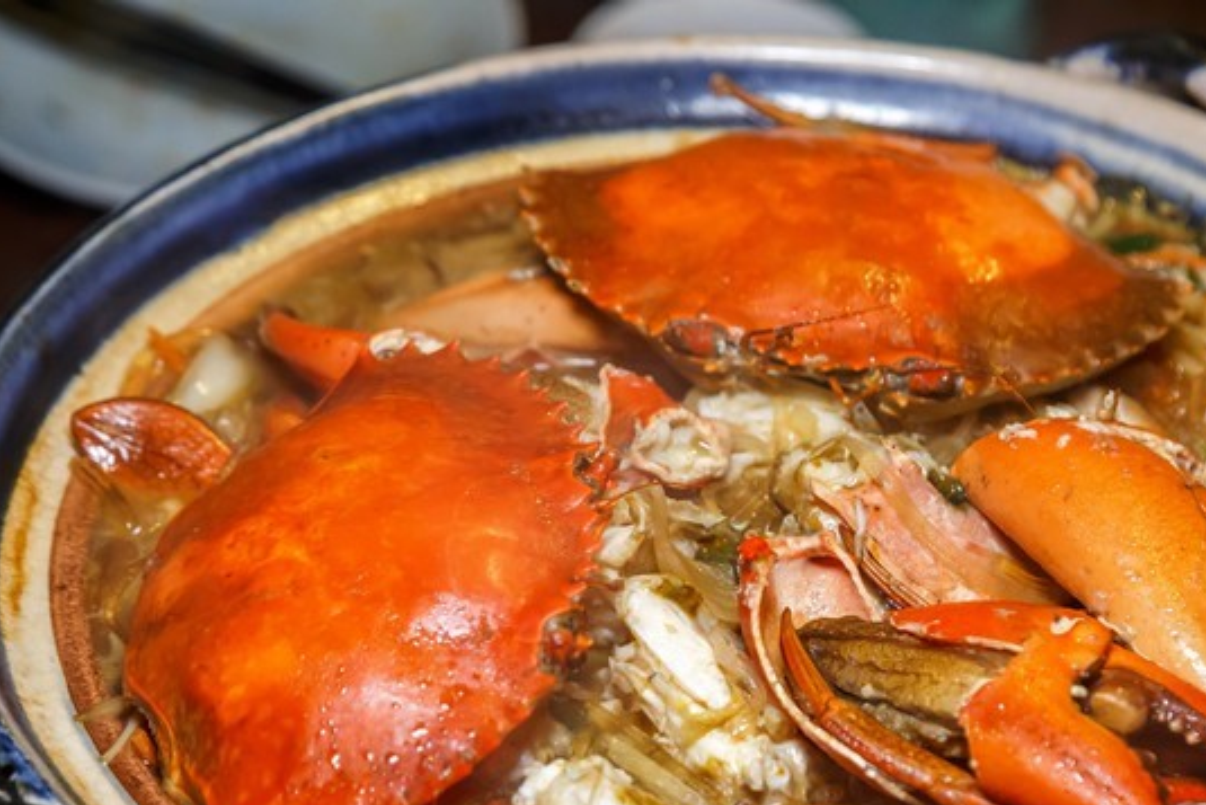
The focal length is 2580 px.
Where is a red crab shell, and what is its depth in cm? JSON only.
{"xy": [848, 267], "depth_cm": 55.3}
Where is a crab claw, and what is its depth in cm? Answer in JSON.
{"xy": [1004, 729], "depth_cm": 46.3}
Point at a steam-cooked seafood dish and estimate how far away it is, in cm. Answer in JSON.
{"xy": [776, 598], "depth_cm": 49.6}
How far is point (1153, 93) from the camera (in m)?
0.636
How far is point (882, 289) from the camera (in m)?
0.550
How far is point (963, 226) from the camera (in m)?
0.564
